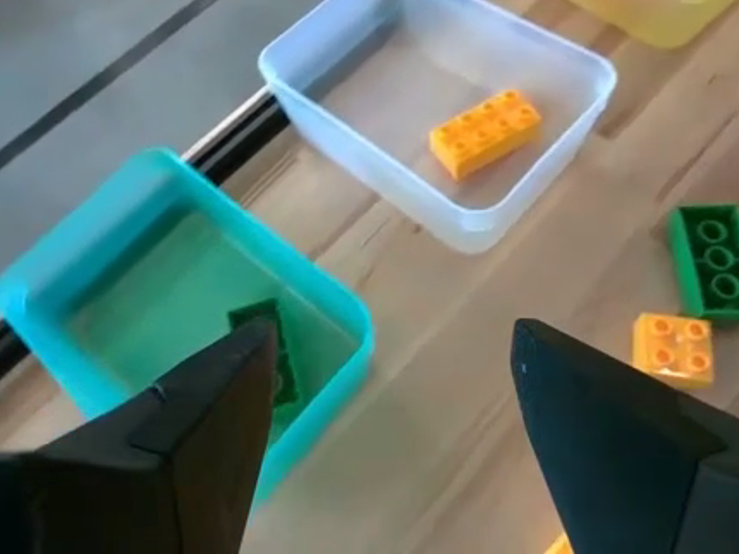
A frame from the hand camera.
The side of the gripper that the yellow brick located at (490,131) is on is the right.
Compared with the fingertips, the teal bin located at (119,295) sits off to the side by 16.5 cm left.
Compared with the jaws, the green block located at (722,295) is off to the right.
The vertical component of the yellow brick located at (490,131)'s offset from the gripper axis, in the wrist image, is 0.5 cm up.
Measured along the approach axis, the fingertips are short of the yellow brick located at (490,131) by 26.3 cm.
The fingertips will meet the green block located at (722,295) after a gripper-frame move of 17.9 cm right, 6.4 cm down and 16.3 cm forward.
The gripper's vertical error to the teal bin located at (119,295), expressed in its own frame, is 9.7 cm down.
